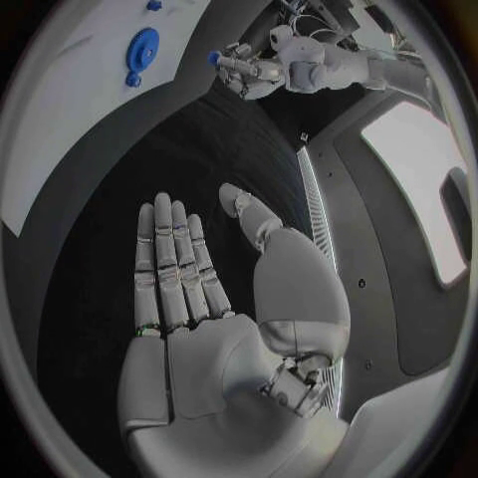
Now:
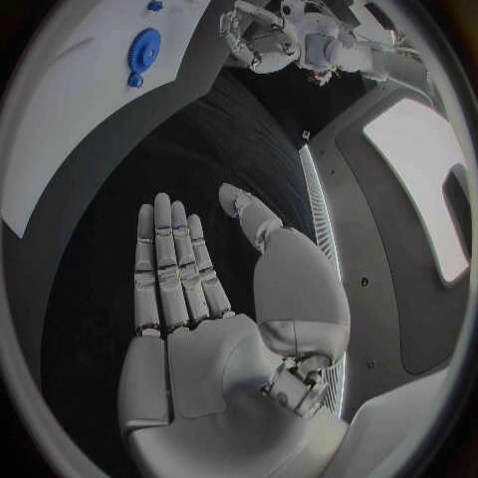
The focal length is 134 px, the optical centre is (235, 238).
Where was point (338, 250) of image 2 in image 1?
[334, 251]
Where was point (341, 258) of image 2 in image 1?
[337, 259]
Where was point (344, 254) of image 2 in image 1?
[341, 255]
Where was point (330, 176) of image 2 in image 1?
[327, 178]
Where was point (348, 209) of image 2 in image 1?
[345, 211]
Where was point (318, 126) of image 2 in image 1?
[316, 128]
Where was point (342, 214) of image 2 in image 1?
[339, 215]
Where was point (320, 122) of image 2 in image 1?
[318, 124]
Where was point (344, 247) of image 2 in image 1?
[341, 248]
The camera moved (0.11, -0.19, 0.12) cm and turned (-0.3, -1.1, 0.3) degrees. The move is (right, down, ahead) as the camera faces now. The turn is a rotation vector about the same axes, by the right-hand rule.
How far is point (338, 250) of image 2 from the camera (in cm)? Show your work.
Match in image 1: (334, 251)
Lens distortion: too large to triangulate
Depth by eye ≈ 147.6 cm
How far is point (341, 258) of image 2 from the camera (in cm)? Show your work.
Match in image 1: (337, 259)
Lens distortion: too large to triangulate
Depth by eye ≈ 141.0 cm
